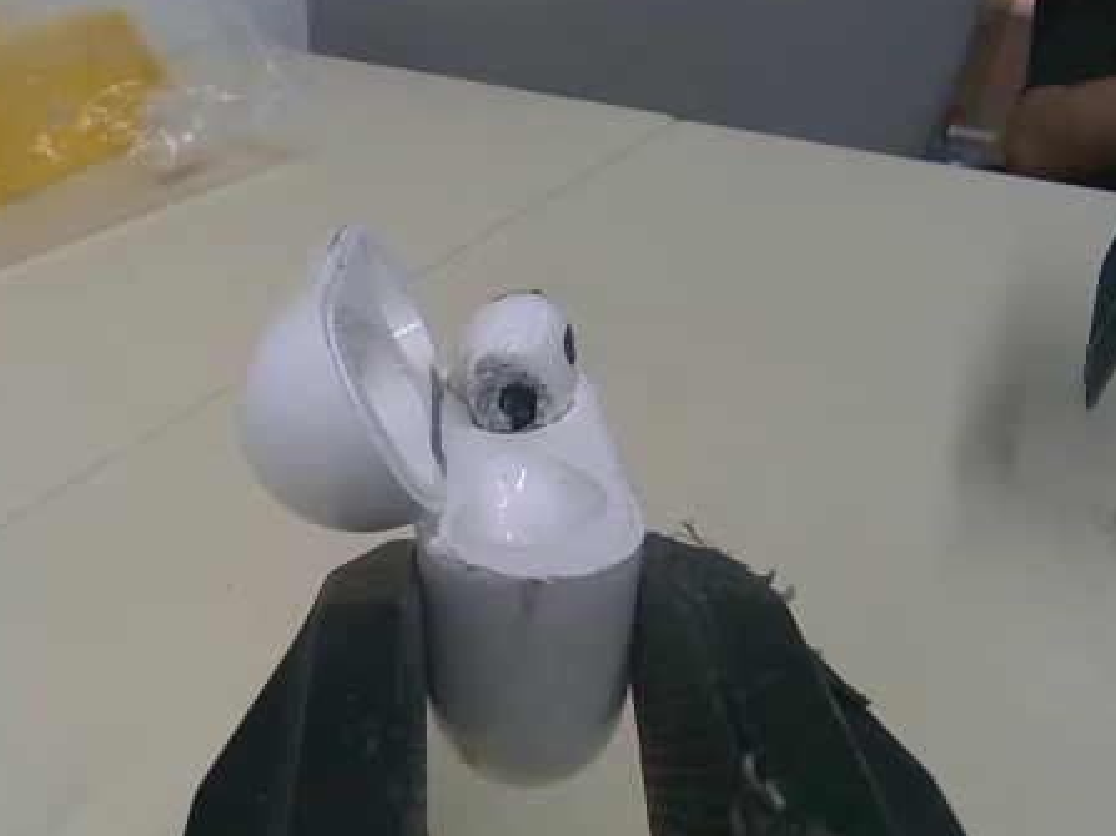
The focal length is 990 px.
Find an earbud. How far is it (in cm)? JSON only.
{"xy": [515, 373], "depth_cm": 8.9}
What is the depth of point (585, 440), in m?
0.090
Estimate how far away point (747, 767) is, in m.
0.063
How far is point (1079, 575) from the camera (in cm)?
27.1
